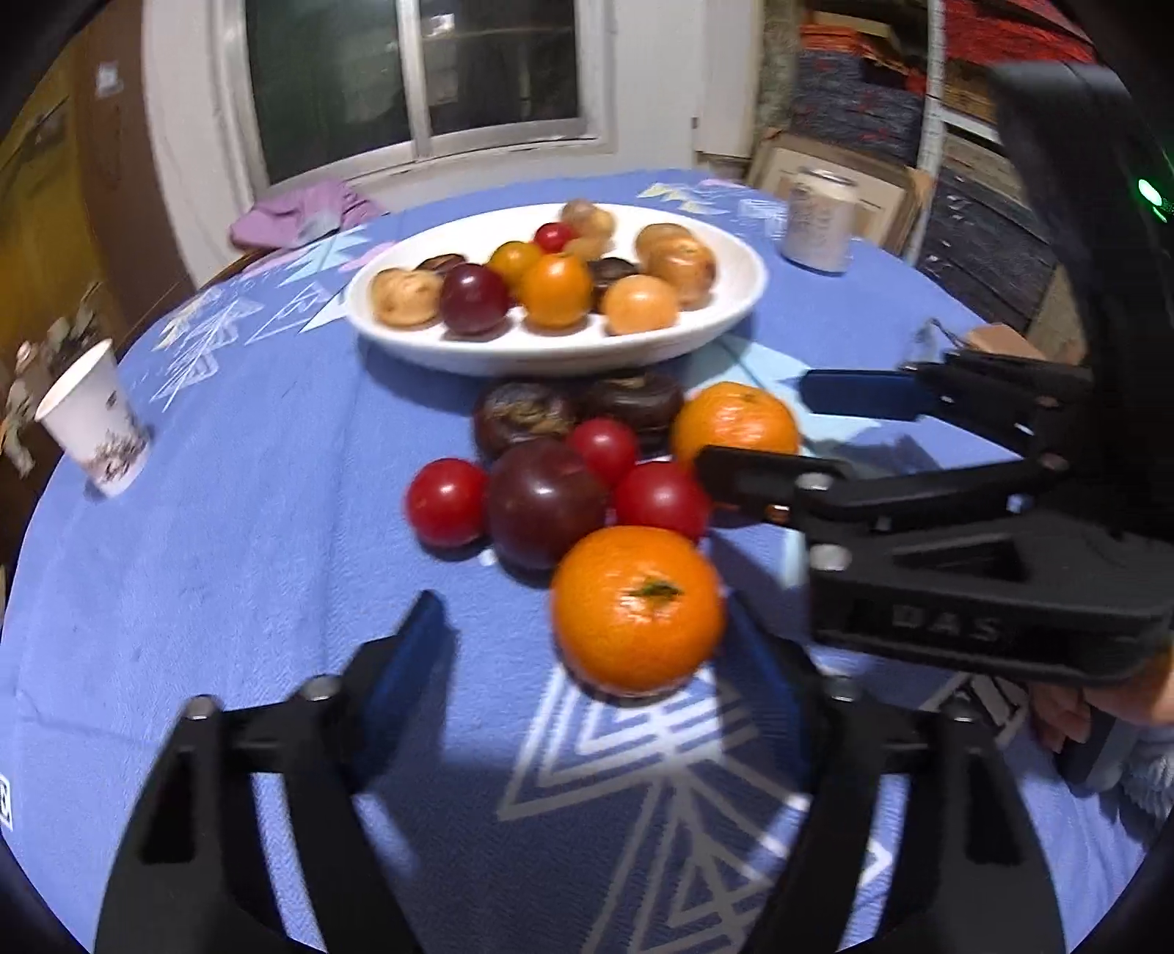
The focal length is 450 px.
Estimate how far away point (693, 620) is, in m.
0.098
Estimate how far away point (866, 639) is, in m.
0.069
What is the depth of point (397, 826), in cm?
8.9
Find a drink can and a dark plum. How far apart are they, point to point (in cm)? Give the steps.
Drink can: at (819, 219), depth ≈ 28.7 cm
Dark plum: at (547, 503), depth ≈ 12.6 cm
Offset in the image plane ≈ 30.4 cm
Depth offset = 28.7 - 12.6 = 16.1 cm
Distance = √(offset in the image plane² + depth offset²) = √(30.4² + 16.1²) = 34.4 cm
